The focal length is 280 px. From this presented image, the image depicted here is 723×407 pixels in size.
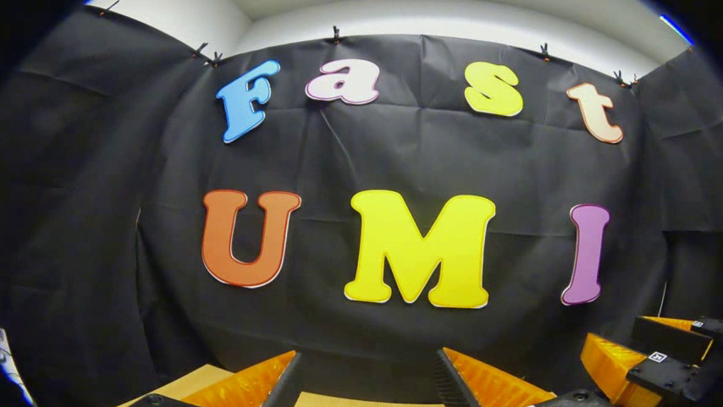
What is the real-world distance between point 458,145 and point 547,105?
1.211ft

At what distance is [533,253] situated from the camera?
0.535m

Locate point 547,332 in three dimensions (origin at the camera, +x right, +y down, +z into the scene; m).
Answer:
(0.475, 0.354, 0.485)

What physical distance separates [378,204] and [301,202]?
189 mm

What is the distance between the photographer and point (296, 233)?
0.629 metres

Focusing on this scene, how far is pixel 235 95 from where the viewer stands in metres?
0.771

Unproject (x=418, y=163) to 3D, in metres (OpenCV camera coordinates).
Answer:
(0.133, -0.109, 0.620)

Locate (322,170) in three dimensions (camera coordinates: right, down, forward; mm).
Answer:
(-95, -94, 659)

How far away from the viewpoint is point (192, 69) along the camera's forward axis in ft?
2.654

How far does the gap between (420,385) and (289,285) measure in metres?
0.436

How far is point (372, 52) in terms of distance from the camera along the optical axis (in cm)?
73.9

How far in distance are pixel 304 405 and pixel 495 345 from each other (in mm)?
505

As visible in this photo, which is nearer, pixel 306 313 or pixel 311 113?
pixel 306 313

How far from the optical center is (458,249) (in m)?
0.562

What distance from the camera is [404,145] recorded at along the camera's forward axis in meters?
0.637

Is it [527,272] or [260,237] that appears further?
[260,237]

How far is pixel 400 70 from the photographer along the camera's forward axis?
2.309ft

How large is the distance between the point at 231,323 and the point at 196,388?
241 mm

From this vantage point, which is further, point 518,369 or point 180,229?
point 180,229

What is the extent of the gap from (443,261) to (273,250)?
403 millimetres

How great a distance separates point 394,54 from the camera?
28.43 inches
